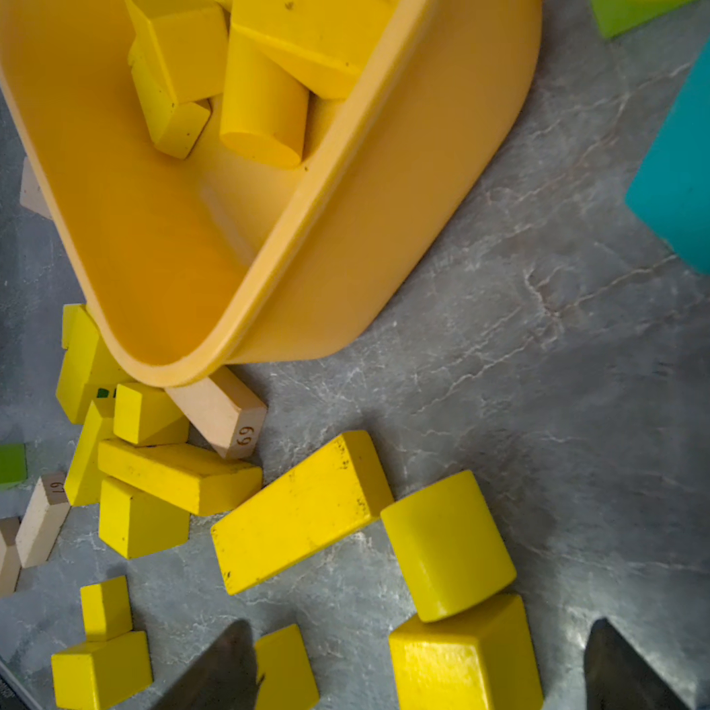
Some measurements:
### If the wrist camera were rolled a half turn about its viewing axis before the shot, which side of the yellow cube at (454, 559) would the smaller cube at (99, 670) appear on, right or left?
right

### After applying np.flipud to the image, which would appear lower, the smaller cube at (99, 670) or the yellow cylinder at (265, 99)?
the yellow cylinder

### If the photo were rotated 90 degrees clockwise, would the yellow cylinder at (265, 99) appear below or above the yellow block at (467, 682)?
above

### If the yellow cube at (454, 559) is pushed straight away from the smaller cube at (99, 670), which way does the yellow cube at (454, 559) slide in the image, right or left?
right

### Reading the photo as a north-up map, which of the yellow cylinder at (265, 99) or the yellow block at (467, 682) would you reach first when walking in from its southern edge?
the yellow block

### Which way should the yellow block at (467, 682) slide to reach the farther side edge of the photo, left or right?
left

